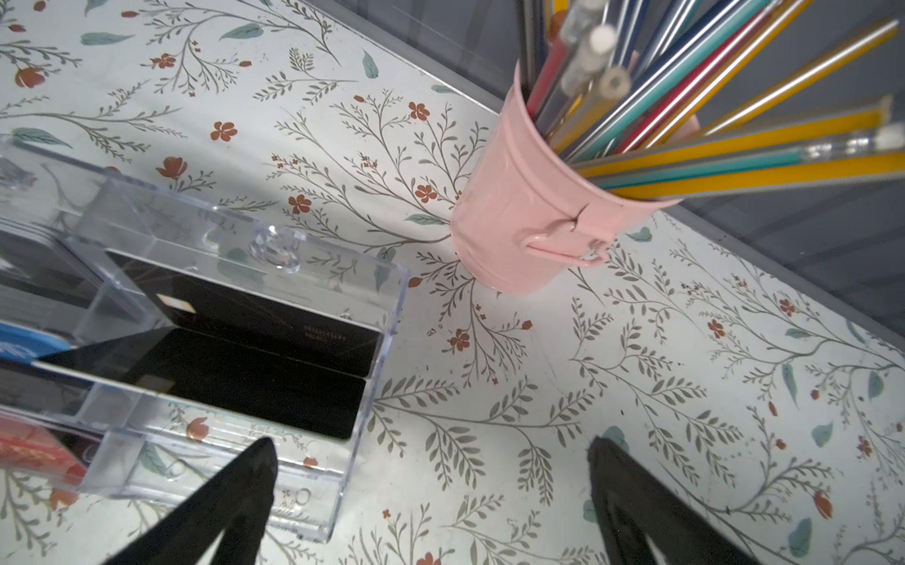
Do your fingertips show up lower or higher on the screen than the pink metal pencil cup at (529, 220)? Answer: Lower.
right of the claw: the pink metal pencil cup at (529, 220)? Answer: yep
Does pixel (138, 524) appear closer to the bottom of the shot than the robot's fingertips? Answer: Yep.
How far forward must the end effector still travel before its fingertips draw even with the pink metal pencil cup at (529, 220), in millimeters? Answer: Approx. 90 millimeters.
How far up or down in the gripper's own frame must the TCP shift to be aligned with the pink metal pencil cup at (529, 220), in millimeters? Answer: 40 millimeters up.
